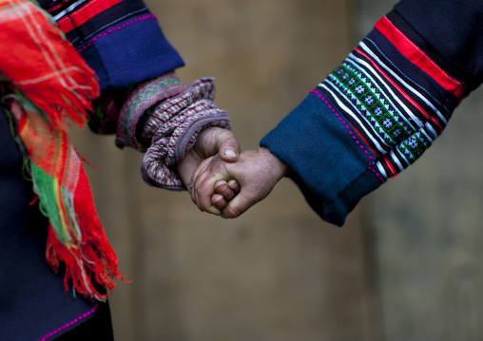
object length the embroidered cuff @ <365, 122>: 19.0 cm
the embroidered cuff @ <365, 122> breadth: 12.6 cm
